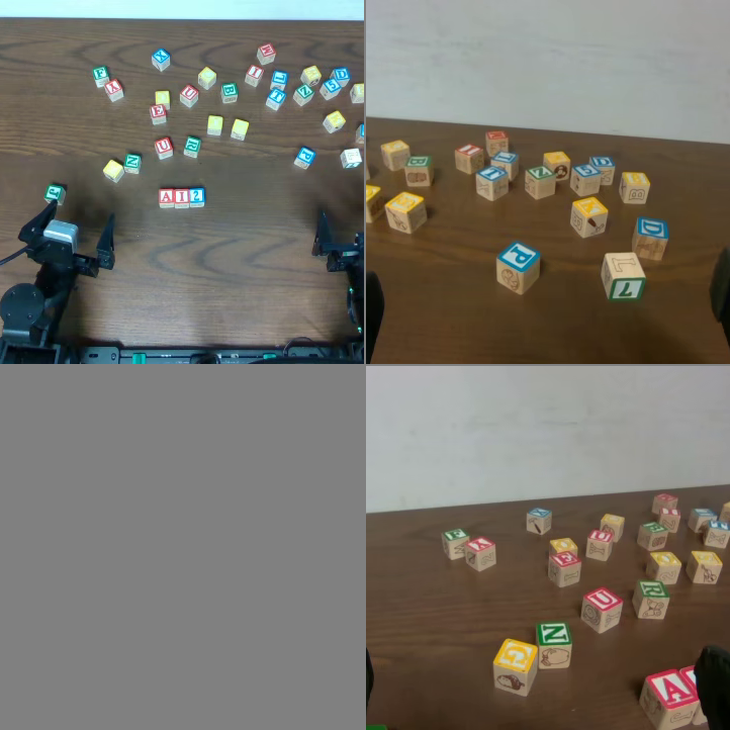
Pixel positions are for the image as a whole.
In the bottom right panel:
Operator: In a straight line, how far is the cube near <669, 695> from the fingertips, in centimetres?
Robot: 19.5
